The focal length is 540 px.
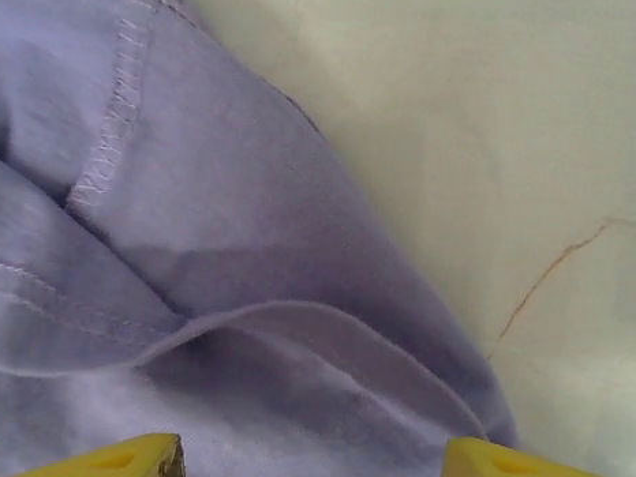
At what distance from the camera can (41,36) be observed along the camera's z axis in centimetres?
11.9

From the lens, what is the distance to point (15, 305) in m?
0.106

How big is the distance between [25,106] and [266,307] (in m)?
0.071

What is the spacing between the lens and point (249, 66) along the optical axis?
0.122 m

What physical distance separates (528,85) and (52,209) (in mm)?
108

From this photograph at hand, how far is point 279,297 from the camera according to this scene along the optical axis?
12.3 cm

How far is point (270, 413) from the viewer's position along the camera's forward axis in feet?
0.375

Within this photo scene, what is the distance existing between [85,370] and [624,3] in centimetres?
13.5

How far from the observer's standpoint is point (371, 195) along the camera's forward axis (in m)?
0.124

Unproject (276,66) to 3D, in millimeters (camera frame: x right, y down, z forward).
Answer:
(-9, -38, 122)

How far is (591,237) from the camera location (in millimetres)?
122

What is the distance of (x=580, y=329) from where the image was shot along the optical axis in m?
0.124

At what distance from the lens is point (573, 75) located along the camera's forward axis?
118 mm

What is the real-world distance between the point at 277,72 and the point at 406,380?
0.074 metres

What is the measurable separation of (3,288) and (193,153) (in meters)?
0.048

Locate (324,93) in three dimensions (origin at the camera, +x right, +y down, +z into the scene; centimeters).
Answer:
(0.1, -3.2, 12.2)

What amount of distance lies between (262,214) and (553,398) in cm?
8.1

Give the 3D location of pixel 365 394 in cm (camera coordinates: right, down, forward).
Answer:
(1.0, 3.5, 11.7)
